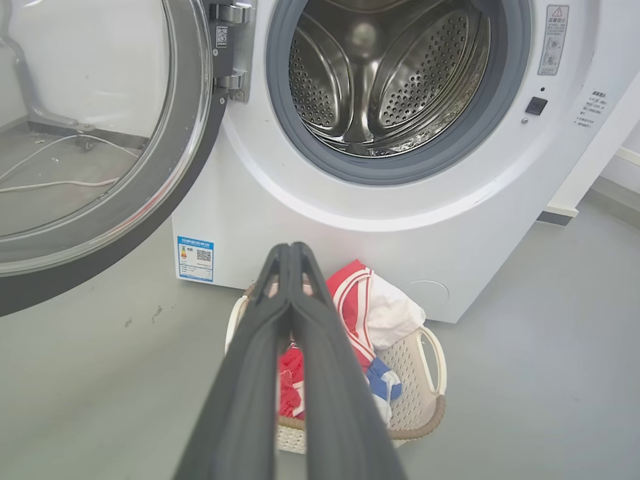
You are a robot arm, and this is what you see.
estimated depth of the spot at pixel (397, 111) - 83.2 centimeters
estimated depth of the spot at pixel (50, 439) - 43.5 centimeters
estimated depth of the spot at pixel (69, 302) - 60.2 centimeters
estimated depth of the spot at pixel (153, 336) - 58.8 centimeters
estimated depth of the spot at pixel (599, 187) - 148.4 centimeters
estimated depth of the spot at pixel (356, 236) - 57.7 centimeters
